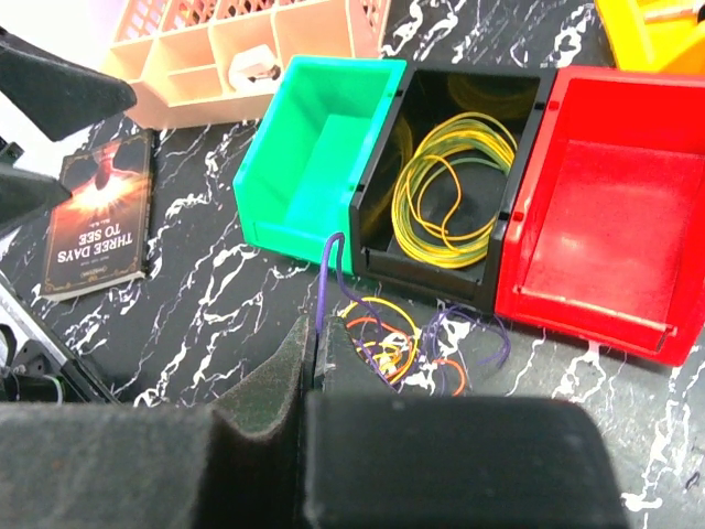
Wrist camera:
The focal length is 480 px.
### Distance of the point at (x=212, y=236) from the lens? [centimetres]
52.6 cm

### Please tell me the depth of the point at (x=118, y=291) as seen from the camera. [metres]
0.551 m

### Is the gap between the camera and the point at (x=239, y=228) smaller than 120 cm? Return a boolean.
true

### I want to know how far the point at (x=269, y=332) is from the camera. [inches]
17.9 in

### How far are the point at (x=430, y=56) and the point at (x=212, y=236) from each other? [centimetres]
30.1 cm

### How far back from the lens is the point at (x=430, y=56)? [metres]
0.500 m

